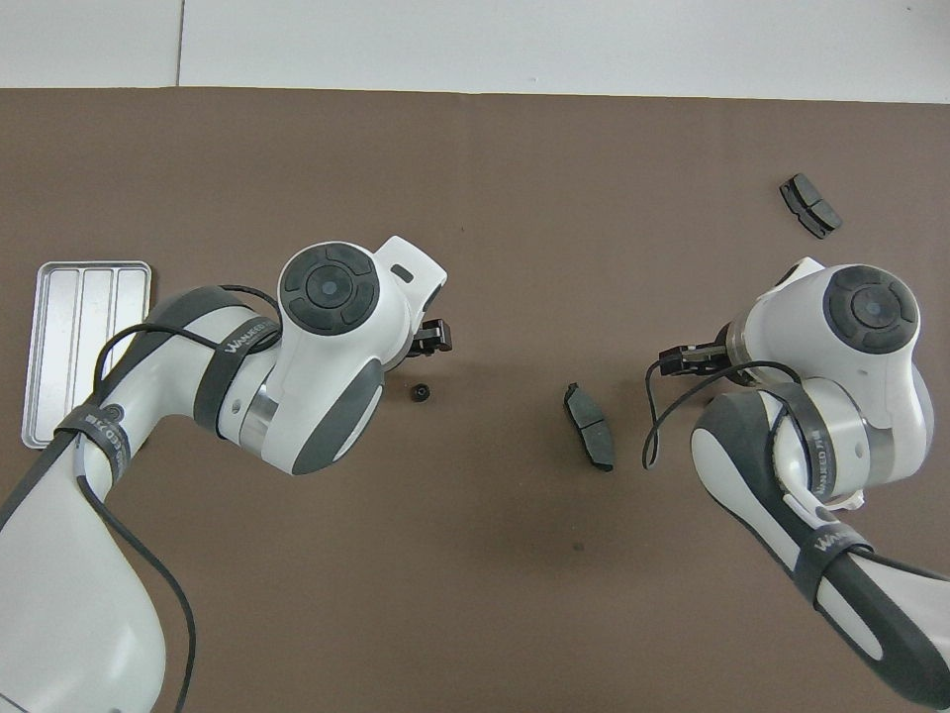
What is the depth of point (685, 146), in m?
0.923
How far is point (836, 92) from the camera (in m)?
0.935
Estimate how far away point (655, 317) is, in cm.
89.1
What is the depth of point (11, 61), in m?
0.935
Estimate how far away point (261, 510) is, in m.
0.852
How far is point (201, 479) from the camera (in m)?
0.855
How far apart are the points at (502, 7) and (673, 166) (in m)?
0.332
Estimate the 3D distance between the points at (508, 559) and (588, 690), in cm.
18.2
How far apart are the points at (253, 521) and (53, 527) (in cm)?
46.6
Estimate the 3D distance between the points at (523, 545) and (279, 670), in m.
0.334
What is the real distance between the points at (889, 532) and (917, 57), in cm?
65.1
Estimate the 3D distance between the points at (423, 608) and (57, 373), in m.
0.548
